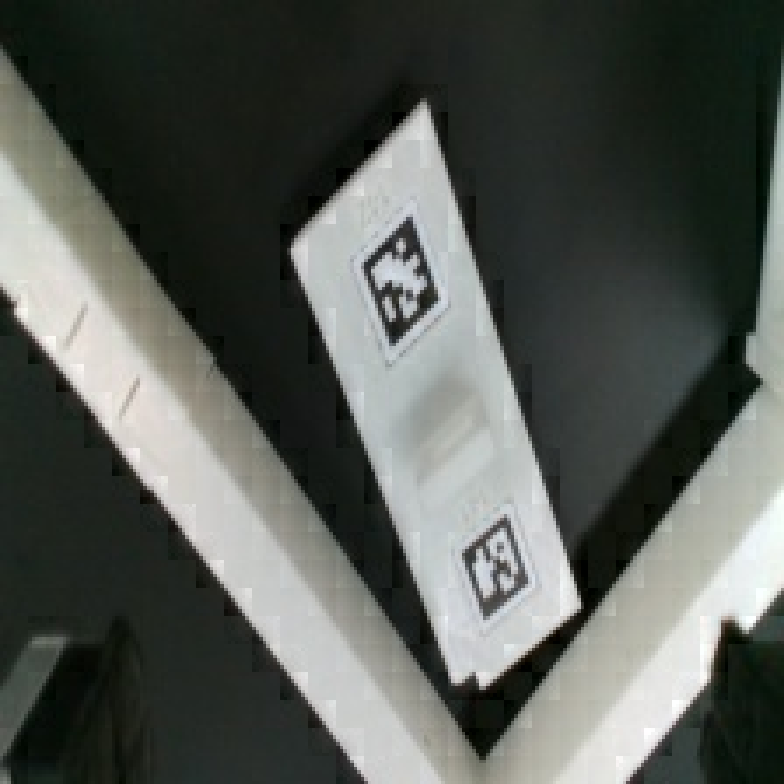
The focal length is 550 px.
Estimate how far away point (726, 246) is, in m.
0.201
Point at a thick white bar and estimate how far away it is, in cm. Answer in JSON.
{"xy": [176, 421], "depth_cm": 17.9}
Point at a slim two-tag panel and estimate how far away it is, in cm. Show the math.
Position in the image: (439, 421)
Opposite edges: (358, 425), (508, 378)
Apparent size = √((508 − 358)² + (425 − 378)²) = 157 px
Actual size ≈ 5.5 cm
Distance = focal length × actual size ÷ apparent size = 550 × 5.5 ÷ 157 = 19.3 cm
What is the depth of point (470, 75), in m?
0.188
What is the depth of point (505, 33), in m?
0.185
